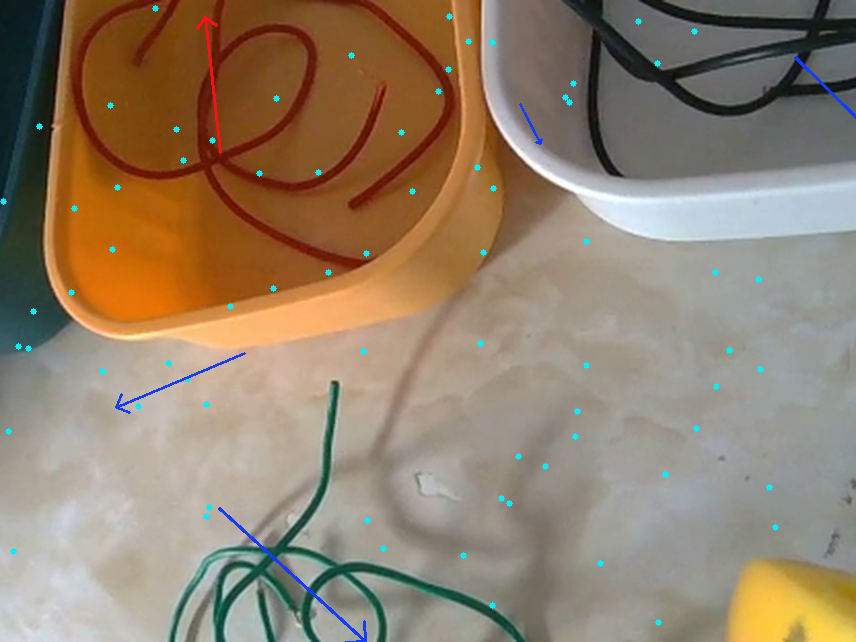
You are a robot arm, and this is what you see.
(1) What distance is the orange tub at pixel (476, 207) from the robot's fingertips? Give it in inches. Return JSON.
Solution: {"estimate_in": 6.4}
